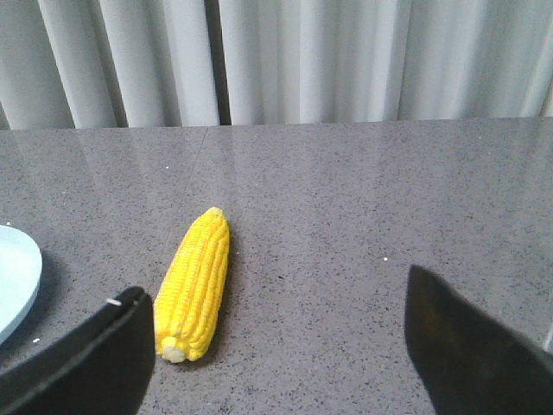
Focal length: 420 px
If the camera turned toward the plate near 20,252 and badly overshot, from which edge of the view would the plate near 20,252 leave, right or left?
right

Scanning the image from right to left, would you reach the corn before or after the gripper?
after

